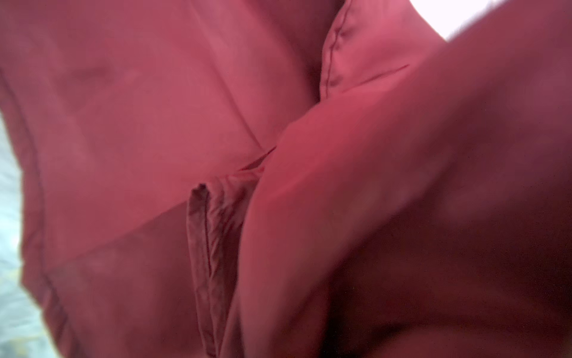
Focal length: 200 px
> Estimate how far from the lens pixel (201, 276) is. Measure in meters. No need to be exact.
0.10 meters
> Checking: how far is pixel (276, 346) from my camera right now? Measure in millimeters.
57 millimeters
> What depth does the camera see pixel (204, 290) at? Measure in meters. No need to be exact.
0.10 meters
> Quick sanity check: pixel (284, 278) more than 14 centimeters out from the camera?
nope
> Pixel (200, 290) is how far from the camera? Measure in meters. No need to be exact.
0.10 meters
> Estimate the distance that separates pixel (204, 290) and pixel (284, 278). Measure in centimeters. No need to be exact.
6 centimeters
